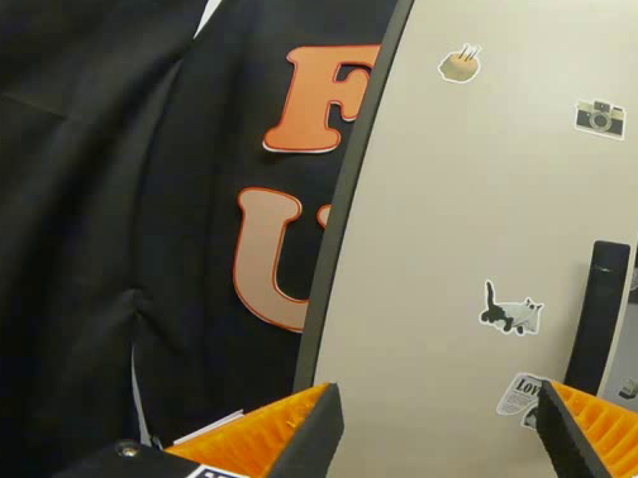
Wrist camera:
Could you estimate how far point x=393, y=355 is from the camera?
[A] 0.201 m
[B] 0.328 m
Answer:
B
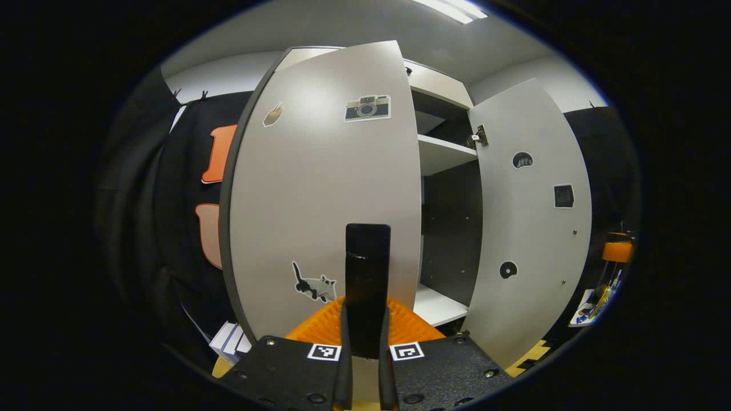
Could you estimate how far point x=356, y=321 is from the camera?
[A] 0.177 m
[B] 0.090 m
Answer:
B
